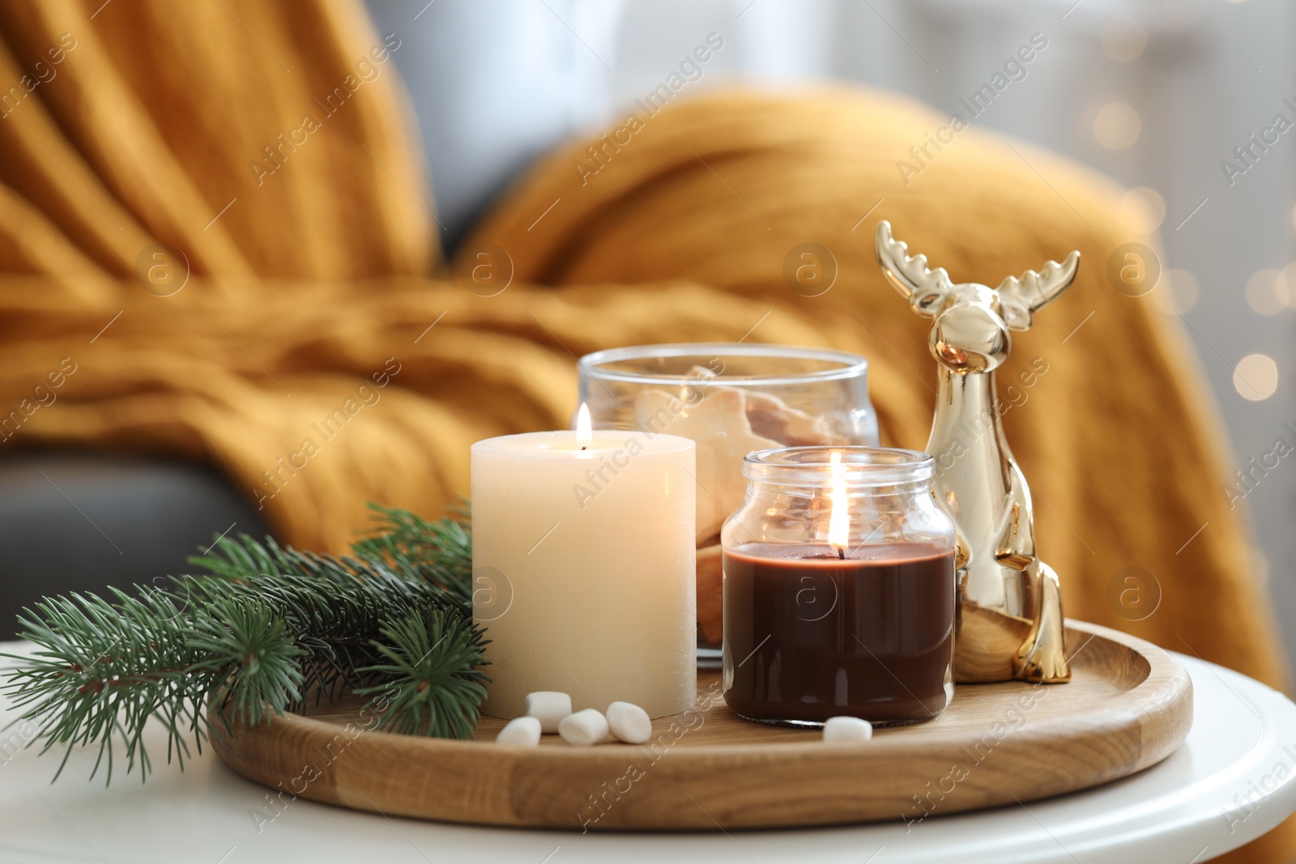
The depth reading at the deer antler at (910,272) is 70.1 centimeters.
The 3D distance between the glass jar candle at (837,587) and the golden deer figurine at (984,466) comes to 11.0 centimeters.
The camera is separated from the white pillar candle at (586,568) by 63.5 centimeters.
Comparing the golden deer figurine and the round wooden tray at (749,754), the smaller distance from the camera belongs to the round wooden tray.
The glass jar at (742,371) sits 74.6 centimeters from the camera.
